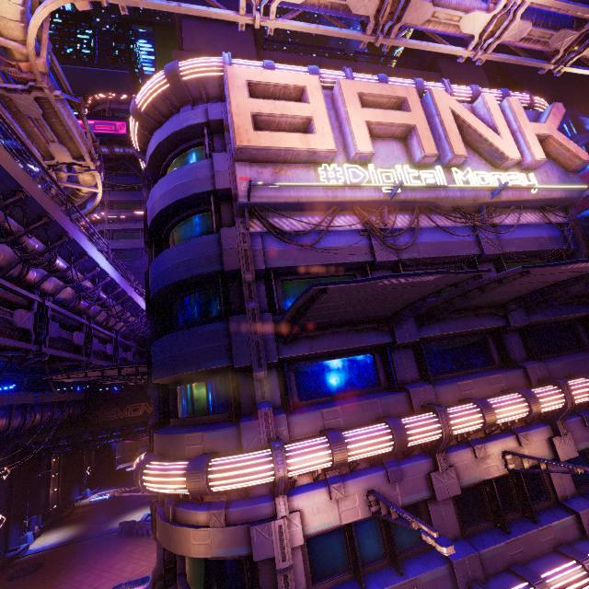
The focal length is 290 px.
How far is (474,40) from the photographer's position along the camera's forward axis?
1271 cm

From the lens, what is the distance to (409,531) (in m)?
9.07

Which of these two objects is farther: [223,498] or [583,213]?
[583,213]

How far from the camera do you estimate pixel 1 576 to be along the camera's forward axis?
22.8 m

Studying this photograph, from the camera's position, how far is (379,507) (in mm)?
8305

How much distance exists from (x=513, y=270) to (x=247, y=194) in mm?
7482

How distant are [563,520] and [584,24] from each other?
20592 millimetres

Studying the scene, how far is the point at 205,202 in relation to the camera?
1065 cm

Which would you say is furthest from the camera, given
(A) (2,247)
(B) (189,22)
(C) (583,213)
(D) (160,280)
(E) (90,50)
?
(E) (90,50)

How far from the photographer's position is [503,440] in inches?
389

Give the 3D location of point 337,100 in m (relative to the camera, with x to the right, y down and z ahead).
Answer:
(1.60, -7.25, 11.02)

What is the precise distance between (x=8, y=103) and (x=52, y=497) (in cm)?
4141

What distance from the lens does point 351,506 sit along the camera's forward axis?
8.27m

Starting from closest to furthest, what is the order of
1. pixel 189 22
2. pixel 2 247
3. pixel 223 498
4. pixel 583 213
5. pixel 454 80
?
pixel 223 498
pixel 2 247
pixel 189 22
pixel 454 80
pixel 583 213

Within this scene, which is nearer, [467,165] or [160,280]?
[160,280]

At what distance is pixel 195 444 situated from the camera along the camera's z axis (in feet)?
27.3

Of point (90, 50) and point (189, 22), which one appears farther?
point (90, 50)

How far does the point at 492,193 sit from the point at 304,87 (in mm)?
8352

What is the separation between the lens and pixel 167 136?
1142 cm

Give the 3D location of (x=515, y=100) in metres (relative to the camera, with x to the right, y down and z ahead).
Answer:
(9.78, -8.56, 13.02)

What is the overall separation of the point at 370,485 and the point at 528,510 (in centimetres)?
612

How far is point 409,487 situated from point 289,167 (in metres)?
10.7

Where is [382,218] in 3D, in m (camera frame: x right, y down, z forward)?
(3.34, -2.88, 11.19)
